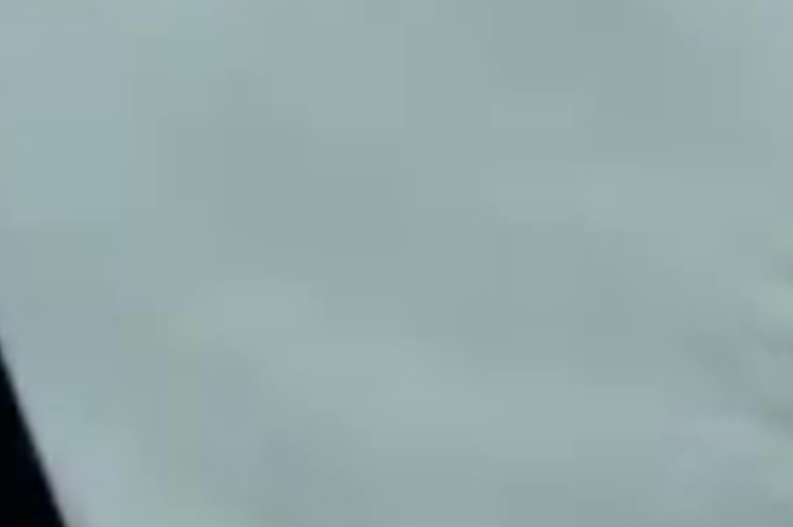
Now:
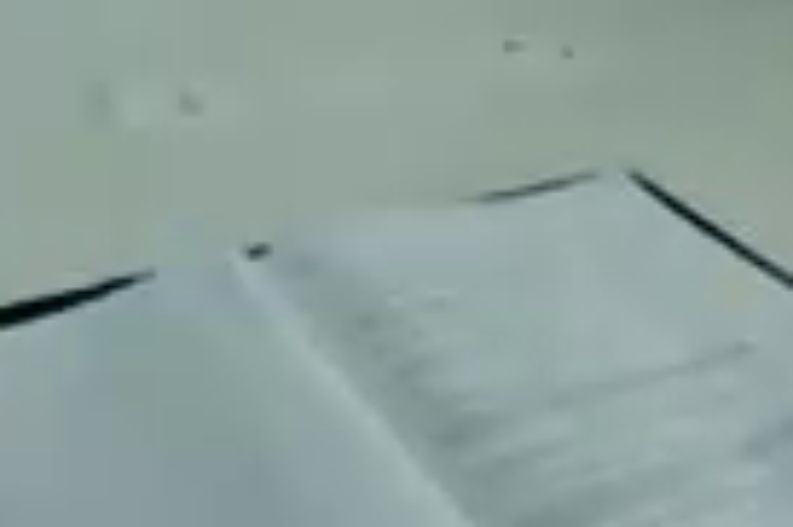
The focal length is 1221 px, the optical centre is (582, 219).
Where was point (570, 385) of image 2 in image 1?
out of view
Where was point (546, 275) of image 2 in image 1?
out of view
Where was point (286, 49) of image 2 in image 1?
out of view
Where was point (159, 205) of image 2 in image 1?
out of view
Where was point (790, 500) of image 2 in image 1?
out of view
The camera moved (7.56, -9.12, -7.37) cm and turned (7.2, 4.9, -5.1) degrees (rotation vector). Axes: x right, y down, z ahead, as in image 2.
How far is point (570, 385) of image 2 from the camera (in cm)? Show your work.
Match in image 1: out of view, so can't triangulate
Depth by eye ≈ 40.0 cm
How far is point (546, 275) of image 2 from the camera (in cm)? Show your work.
Match in image 1: out of view, so can't triangulate
Depth by eye ≈ 46.4 cm
